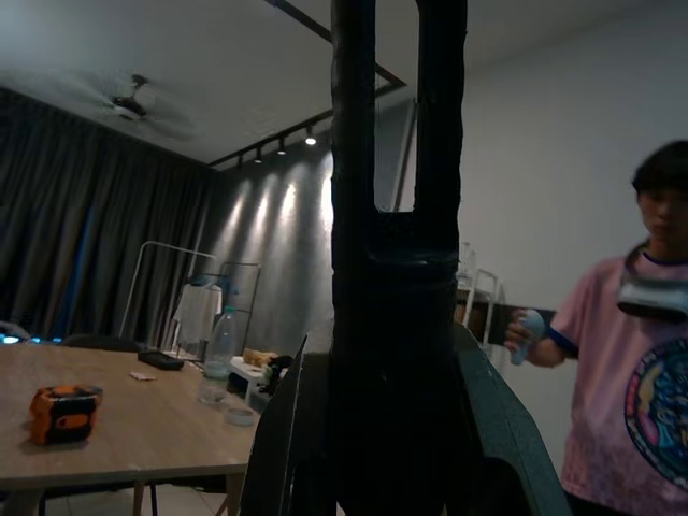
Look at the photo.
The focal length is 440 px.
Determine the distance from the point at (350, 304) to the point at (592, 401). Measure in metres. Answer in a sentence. The distance separating the point at (350, 304) and the point at (592, 401) is roughly 1.298 m.
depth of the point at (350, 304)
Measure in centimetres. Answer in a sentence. The point at (350, 304) sits 7.3 cm from the camera.
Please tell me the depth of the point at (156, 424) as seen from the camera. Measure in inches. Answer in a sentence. In camera coordinates, the point at (156, 424) has a depth of 38.0 in.
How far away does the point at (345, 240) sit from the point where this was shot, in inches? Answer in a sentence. Along the camera's viewing axis, the point at (345, 240) is 2.8 in out.
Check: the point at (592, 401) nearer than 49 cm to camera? No.
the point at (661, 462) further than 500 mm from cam Yes.
